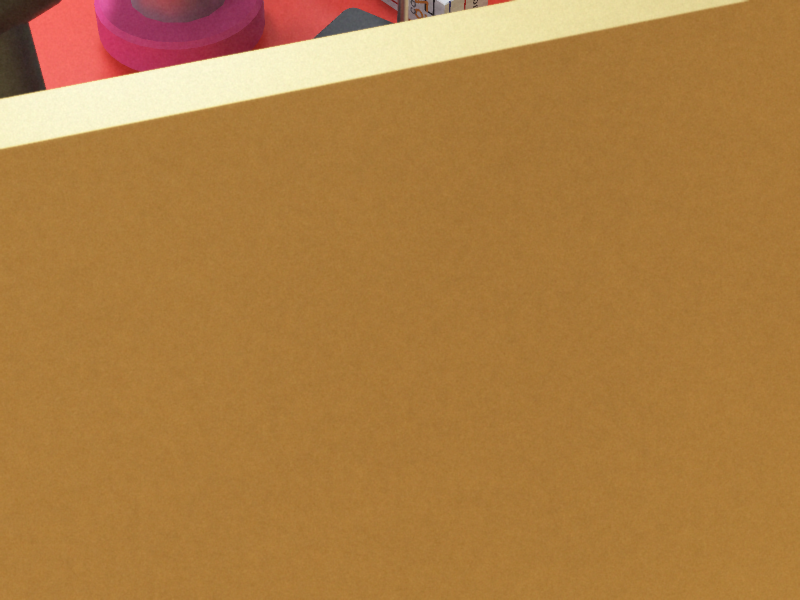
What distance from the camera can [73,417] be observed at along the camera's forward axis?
51.6 centimetres

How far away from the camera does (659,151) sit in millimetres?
514

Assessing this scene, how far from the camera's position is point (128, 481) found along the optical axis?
21.57 inches

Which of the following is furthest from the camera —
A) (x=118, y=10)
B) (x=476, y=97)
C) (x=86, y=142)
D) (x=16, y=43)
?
(x=118, y=10)

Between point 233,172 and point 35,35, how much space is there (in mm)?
924

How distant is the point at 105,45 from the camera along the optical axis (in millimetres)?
1313

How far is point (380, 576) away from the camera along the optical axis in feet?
2.099

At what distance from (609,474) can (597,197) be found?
0.516 feet

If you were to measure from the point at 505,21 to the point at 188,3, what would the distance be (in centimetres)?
84.6

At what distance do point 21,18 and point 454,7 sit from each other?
0.688m

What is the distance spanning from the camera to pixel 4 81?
0.680 m

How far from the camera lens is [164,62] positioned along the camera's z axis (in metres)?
1.285

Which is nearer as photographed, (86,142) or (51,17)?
(86,142)

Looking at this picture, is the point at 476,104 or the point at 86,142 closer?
the point at 86,142

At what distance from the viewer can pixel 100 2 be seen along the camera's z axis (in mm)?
1308

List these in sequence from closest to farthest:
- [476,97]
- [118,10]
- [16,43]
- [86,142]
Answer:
[86,142], [476,97], [16,43], [118,10]

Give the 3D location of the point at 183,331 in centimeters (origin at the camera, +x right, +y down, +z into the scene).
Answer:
(-6.7, 1.0, 50.4)

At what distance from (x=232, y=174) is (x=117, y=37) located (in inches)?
33.79

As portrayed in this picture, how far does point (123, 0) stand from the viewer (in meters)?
1.310

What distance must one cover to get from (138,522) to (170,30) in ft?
2.560

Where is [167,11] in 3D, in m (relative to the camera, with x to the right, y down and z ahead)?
(-0.182, -0.226, 1.284)

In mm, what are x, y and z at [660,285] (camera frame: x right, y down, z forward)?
(90, -5, 563)
